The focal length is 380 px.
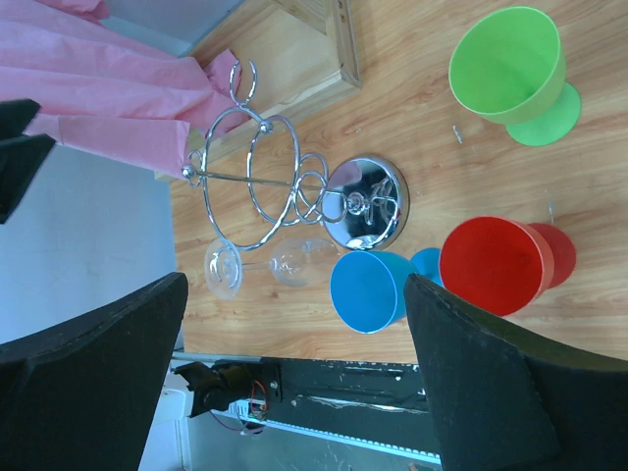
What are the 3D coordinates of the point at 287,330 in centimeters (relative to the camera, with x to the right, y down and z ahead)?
(-4.4, 17.7, 69.5)

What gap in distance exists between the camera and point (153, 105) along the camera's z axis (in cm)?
58.6

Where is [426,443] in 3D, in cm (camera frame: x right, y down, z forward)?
(15.7, 28.6, 51.5)

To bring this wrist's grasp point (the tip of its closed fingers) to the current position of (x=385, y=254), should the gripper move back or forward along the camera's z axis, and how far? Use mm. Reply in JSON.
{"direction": "forward", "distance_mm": 245}

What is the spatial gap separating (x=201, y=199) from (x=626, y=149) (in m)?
0.76

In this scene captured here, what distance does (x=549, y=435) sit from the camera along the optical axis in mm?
63

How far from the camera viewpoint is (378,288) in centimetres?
43.4

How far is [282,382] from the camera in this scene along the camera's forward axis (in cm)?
70.1

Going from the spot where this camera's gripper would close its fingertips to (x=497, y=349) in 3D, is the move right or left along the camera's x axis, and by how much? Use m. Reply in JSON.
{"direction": "right", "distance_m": 0.045}

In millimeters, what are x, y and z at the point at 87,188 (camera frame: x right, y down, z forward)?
(-523, -103, 887)

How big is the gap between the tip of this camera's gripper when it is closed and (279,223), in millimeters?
223

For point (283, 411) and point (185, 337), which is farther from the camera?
point (185, 337)

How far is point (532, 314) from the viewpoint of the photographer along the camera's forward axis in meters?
0.43

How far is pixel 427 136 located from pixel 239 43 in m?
0.47

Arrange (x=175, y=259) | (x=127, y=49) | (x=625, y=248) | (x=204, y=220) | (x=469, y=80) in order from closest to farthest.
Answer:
(x=469, y=80) < (x=625, y=248) < (x=127, y=49) < (x=204, y=220) < (x=175, y=259)

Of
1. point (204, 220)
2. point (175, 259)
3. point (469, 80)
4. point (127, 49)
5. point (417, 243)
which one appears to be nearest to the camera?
point (469, 80)

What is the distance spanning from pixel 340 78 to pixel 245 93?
0.28 meters

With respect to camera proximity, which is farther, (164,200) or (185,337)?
(164,200)

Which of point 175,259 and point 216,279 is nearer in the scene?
point 216,279

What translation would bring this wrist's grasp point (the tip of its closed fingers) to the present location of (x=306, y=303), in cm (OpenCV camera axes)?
(-0.1, 10.3, 51.3)

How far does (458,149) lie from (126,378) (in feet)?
1.57

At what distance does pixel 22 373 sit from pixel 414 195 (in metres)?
0.51

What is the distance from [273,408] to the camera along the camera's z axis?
71.4 cm

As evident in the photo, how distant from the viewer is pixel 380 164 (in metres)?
0.55

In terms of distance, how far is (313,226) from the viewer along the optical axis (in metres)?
0.65

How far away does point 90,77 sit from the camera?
55.3 centimetres

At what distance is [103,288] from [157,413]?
15.93 inches
